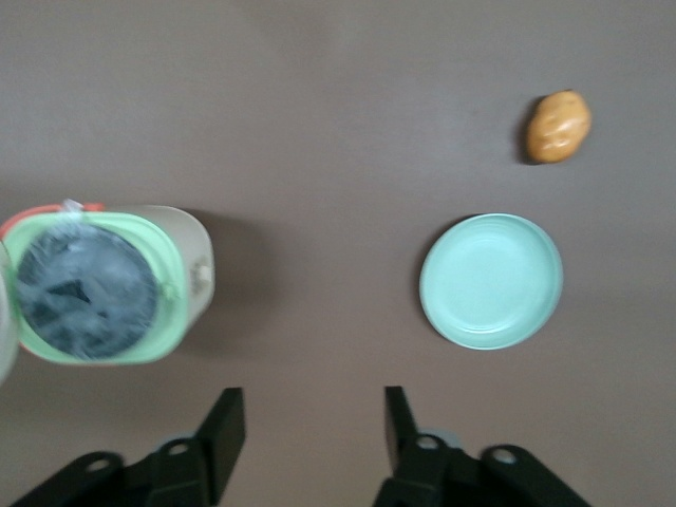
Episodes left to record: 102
Is it the spot at pixel 23,31 or the spot near 106,284 that's closer to the camera?
Between the spot at pixel 23,31 and the spot near 106,284, the one closer to the camera is the spot near 106,284.
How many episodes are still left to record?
There are 102 episodes left to record.
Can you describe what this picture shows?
Two black gripper fingers point over a grey surface holding a round turquoise plate, a potato-like object and an open container with a green rim and a dark, plastic-looking interior.
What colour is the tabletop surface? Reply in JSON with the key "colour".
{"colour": "grey"}
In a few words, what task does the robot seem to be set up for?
Picking up and moving tabletop objects
